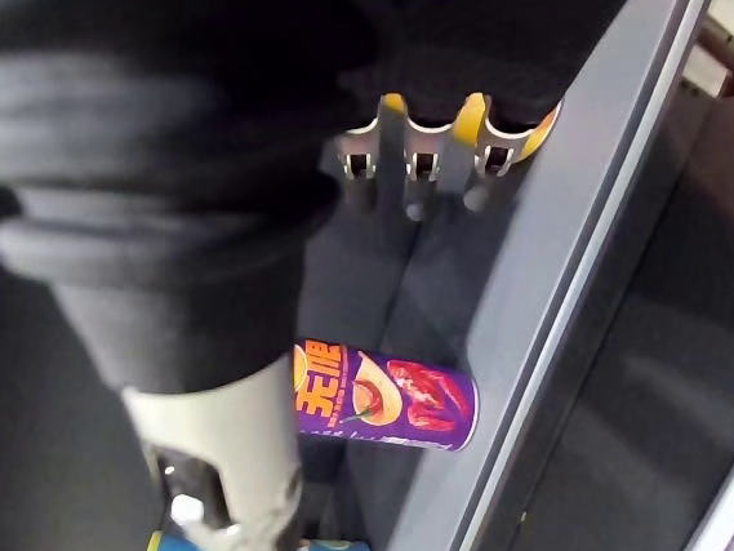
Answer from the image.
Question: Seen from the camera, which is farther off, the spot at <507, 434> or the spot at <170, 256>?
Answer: the spot at <507, 434>

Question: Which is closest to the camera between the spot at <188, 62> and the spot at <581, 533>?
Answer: the spot at <188, 62>

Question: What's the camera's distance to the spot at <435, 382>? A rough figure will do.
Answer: 11 in

